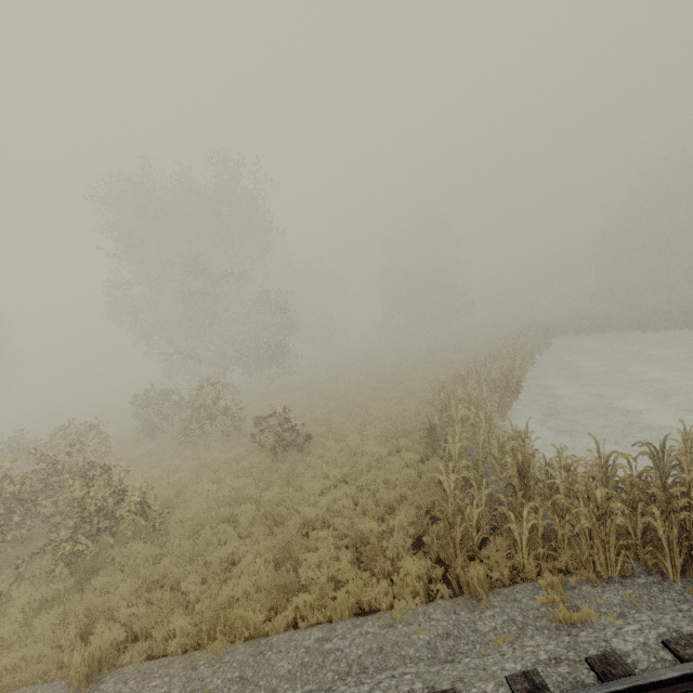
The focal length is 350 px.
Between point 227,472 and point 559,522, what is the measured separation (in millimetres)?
10003

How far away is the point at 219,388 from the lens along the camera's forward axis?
17.4 meters

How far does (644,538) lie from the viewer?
20.4 feet

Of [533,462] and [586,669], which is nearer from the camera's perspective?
[586,669]

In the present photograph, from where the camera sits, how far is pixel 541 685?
4.05 meters

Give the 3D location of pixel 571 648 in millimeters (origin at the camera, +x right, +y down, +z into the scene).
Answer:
(2910, 3906, 4488)

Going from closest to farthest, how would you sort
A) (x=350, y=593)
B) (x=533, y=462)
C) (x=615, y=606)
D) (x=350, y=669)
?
(x=350, y=669) < (x=615, y=606) < (x=350, y=593) < (x=533, y=462)

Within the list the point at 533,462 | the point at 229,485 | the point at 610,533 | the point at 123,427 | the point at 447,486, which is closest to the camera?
the point at 610,533

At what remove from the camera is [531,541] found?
21.4 ft

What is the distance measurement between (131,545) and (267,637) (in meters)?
4.76

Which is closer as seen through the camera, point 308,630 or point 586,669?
point 586,669

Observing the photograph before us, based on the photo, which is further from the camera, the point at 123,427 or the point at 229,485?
the point at 123,427

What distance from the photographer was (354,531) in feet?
25.9

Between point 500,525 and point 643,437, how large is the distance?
758 centimetres

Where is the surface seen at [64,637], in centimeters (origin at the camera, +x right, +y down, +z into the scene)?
(-517, 533, 635)

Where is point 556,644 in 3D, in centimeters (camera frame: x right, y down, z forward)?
(277, 394, 457)

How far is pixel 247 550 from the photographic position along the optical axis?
26.7 feet

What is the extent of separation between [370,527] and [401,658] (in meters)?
3.03

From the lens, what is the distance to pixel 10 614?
6.96 metres

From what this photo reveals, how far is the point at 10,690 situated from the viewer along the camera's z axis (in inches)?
210

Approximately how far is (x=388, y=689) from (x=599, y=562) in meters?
3.95
